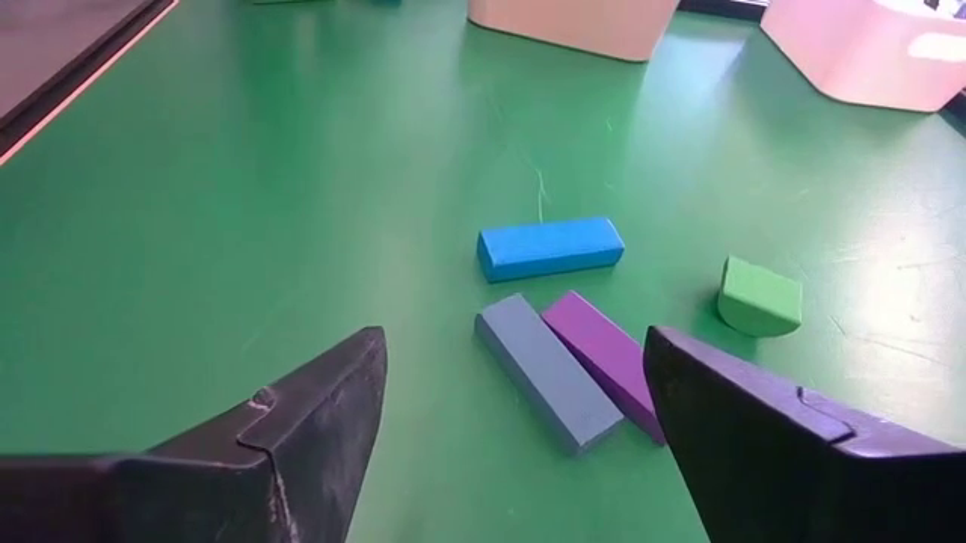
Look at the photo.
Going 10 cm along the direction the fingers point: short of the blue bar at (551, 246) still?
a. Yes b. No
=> a
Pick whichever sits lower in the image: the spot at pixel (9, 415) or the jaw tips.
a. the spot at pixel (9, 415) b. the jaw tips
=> a
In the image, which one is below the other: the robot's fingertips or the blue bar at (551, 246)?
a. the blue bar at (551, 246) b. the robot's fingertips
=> b
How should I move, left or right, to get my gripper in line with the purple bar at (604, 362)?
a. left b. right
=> b
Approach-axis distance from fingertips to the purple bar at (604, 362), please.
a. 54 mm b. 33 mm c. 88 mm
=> c
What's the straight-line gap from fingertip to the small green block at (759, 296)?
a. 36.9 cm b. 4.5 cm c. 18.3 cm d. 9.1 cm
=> c
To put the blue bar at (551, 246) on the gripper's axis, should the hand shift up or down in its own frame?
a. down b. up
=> a
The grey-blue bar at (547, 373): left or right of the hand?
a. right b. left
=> a
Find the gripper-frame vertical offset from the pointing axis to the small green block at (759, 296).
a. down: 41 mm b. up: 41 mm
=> a
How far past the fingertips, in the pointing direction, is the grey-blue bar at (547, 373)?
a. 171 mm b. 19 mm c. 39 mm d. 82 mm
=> d
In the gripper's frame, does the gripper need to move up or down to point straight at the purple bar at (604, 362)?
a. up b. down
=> b
